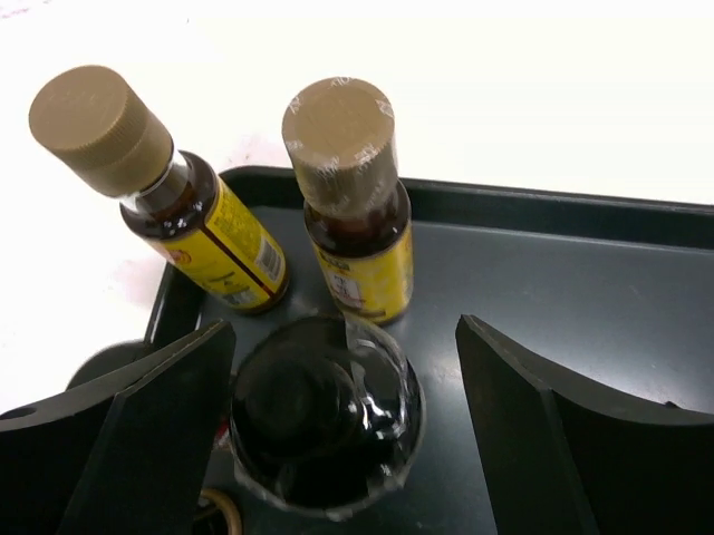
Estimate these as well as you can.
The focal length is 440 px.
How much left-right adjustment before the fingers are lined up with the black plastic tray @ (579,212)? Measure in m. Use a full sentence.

The left/right gap between the gripper fingers and the black plastic tray @ (579,212) measures 0.125 m right.

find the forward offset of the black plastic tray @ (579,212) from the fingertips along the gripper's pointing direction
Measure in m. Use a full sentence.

The fingertips would draw even with the black plastic tray @ (579,212) after a forward move of 0.094 m.

